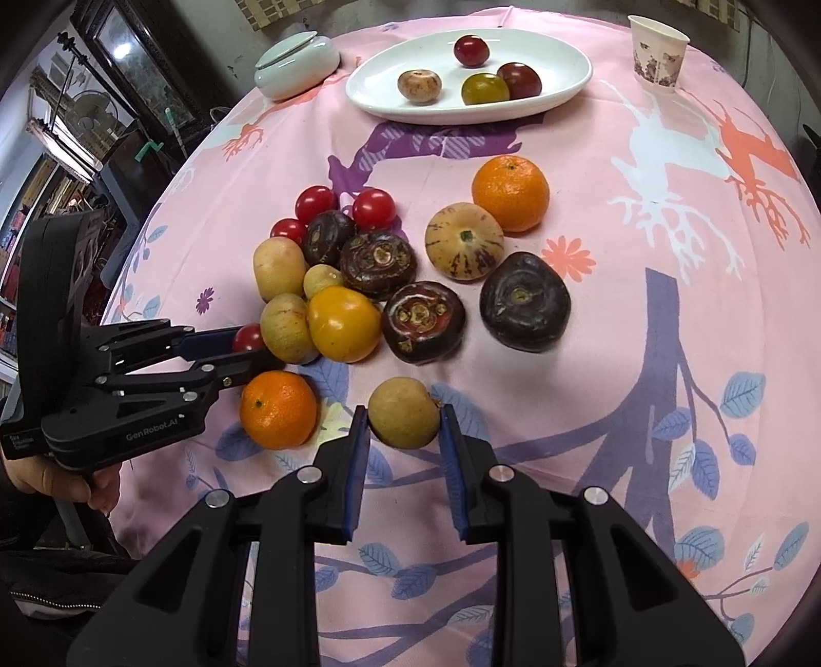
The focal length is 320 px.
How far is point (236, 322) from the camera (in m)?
0.220
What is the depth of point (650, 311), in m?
0.135
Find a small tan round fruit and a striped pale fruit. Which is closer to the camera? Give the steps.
Small tan round fruit: at (403, 418), depth ~ 11.3 cm
Striped pale fruit: at (464, 240), depth ~ 15.2 cm
Comparison: 11.3 < 15.2
Answer: small tan round fruit
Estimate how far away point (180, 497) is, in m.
0.178
